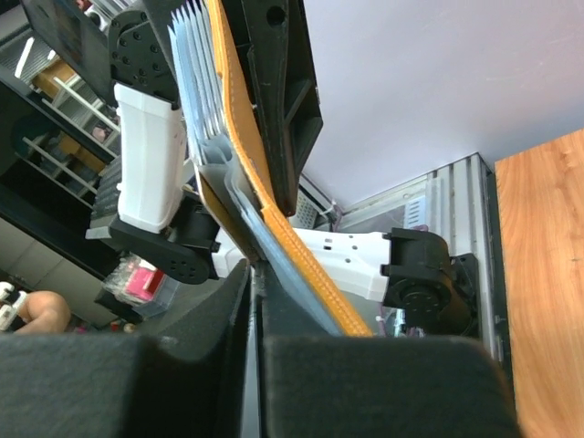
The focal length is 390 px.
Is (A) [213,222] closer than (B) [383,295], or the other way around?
(B) [383,295]

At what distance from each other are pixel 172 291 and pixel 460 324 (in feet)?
11.30

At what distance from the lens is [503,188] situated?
1.914ft

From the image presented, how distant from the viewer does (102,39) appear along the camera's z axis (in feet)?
1.64

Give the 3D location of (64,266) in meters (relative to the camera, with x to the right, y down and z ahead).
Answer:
(-2.305, 0.486, 3.834)

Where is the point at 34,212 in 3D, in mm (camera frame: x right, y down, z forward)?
(-2577, -68, 3761)

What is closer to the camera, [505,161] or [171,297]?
[505,161]

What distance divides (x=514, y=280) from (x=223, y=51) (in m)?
0.49

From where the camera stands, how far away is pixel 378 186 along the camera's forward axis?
2.536 feet

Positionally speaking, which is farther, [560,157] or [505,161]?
[505,161]

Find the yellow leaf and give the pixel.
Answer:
(253, 155)

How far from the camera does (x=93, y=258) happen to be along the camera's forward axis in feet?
13.16

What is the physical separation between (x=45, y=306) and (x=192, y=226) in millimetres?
805

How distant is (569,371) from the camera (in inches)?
15.17

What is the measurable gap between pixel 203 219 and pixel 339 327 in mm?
373

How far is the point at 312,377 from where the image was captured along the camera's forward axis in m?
0.03

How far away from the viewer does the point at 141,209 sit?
1.305ft

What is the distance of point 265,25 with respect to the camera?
158 mm
